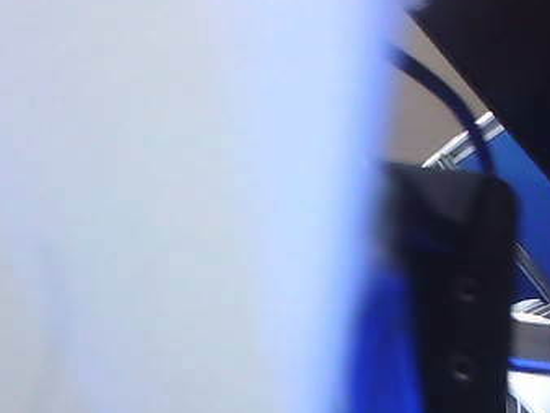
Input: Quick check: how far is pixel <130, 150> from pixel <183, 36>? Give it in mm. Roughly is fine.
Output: 11 millimeters
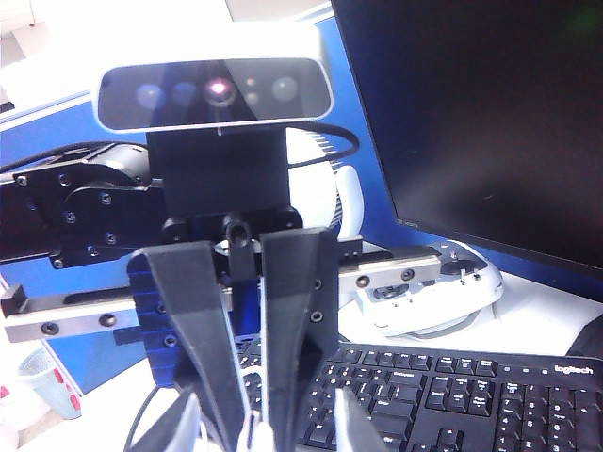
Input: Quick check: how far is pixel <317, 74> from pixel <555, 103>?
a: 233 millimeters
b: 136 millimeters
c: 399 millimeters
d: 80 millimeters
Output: a
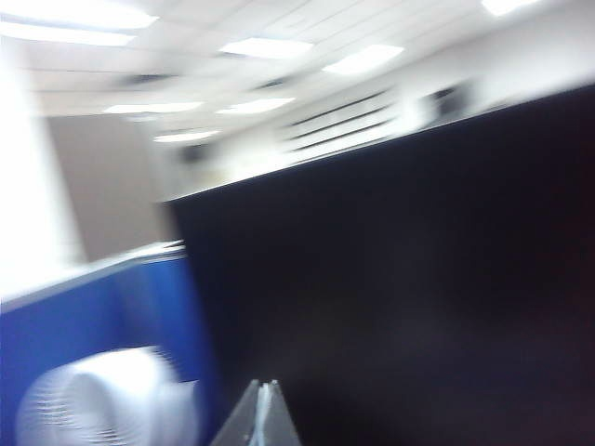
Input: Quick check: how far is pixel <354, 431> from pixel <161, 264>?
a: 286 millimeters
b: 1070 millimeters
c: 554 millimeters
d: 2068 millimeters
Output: c
